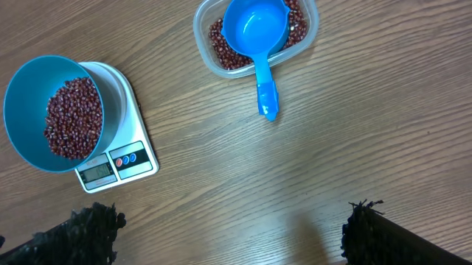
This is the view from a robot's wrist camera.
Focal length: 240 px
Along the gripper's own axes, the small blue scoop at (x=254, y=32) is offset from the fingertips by 2.9 cm to the right, 5.9 cm up and 30.8 cm forward.
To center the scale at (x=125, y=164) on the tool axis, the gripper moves 19.1 cm to the left and 15.5 cm down.
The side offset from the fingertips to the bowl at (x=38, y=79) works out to 30.5 cm to the left.
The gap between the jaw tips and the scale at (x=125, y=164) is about 37.3 cm.
